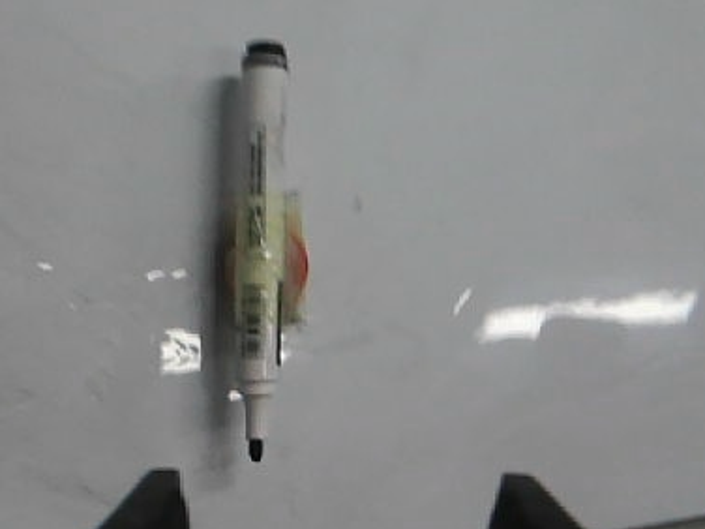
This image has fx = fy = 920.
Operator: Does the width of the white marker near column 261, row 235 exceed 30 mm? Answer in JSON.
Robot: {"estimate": false}
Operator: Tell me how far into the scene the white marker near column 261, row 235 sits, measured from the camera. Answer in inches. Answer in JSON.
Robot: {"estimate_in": 11.6}
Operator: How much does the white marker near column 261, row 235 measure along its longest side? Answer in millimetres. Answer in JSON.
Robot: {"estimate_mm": 136}
